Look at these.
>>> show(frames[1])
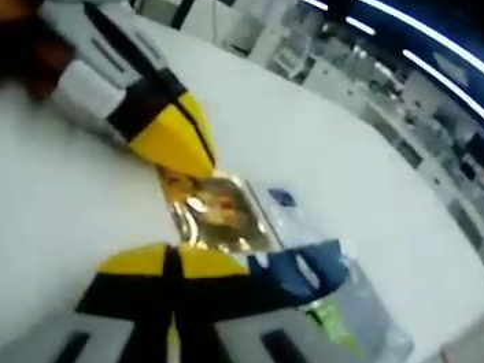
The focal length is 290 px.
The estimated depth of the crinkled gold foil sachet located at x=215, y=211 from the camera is 17.7 centimetres.
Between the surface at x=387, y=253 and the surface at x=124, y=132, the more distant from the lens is the surface at x=387, y=253.
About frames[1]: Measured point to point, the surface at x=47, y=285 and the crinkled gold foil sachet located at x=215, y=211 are 10.8 centimetres apart.
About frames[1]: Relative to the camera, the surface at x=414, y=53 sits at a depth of 428.5 centimetres.
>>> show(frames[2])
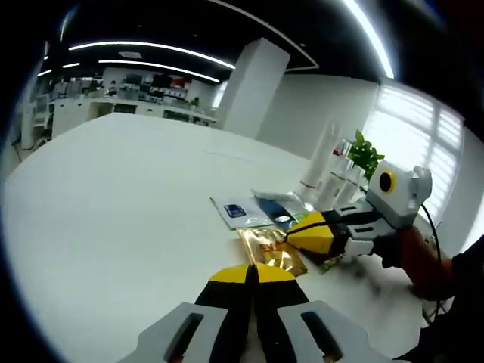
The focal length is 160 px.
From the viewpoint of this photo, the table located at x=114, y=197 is 12.9 centimetres away.
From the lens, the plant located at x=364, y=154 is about 78.4 centimetres away.
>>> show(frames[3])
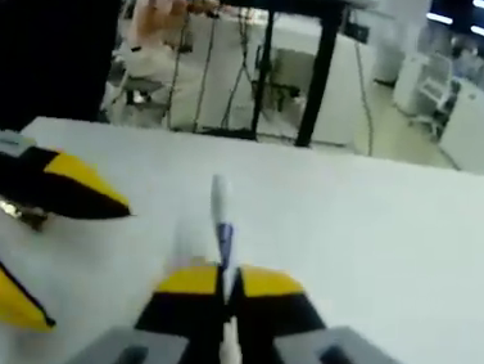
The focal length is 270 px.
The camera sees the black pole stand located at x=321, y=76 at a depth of 52.5 centimetres.
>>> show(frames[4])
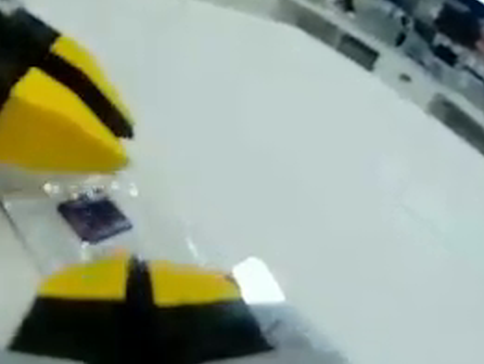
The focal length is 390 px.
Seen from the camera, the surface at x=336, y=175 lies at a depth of 29.2 centimetres.
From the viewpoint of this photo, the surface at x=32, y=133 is 10.9 centimetres away.
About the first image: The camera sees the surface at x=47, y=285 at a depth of 8.7 centimetres.
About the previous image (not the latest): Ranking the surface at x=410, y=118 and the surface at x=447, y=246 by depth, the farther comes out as the surface at x=410, y=118.
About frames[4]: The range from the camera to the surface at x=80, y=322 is 7.8 centimetres.
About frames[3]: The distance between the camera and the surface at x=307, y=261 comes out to 18.0 centimetres.
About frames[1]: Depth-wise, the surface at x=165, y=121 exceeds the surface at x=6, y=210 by 5.0 centimetres.
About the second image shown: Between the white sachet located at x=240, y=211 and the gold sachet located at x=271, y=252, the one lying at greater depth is the white sachet.
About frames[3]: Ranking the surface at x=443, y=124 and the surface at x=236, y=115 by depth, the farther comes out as the surface at x=443, y=124.
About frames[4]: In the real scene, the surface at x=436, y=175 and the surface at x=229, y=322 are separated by 41.6 centimetres, point to point.
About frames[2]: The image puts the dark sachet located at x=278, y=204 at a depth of 25.4 centimetres.
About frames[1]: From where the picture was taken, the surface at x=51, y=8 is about 9.9 centimetres away.
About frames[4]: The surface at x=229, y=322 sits 8.7 centimetres from the camera.
